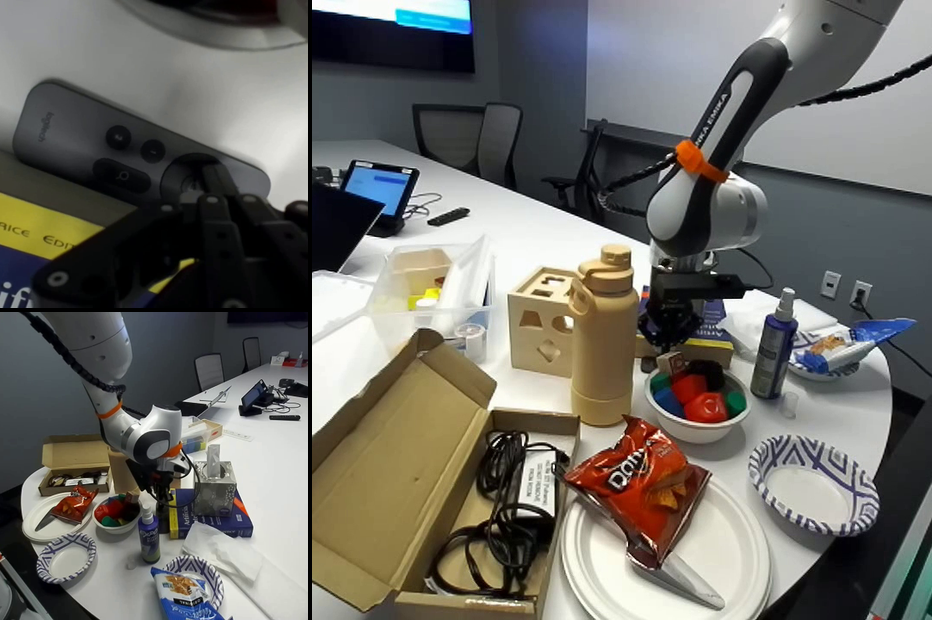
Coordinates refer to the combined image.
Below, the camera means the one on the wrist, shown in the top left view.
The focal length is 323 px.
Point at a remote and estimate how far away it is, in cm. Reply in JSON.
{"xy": [70, 127], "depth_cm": 16.7}
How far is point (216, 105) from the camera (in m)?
0.174
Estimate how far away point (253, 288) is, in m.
0.082
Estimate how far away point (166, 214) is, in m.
0.116
